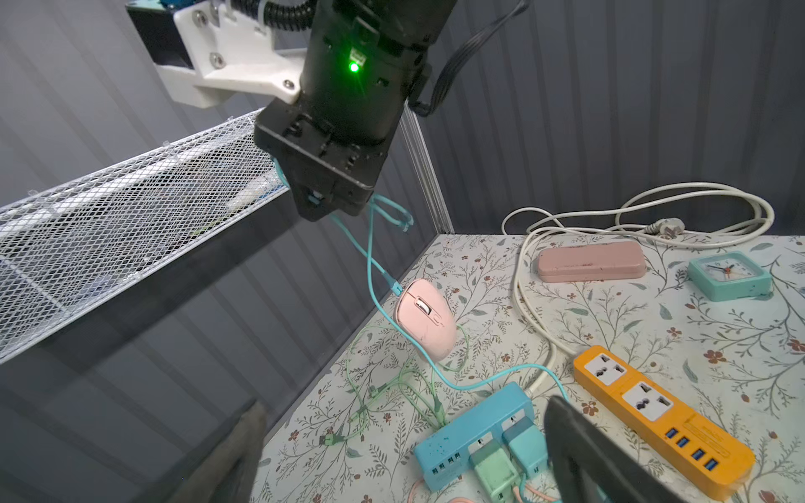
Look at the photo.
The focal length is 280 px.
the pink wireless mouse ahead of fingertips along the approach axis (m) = 0.18
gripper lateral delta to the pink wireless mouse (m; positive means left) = -0.02
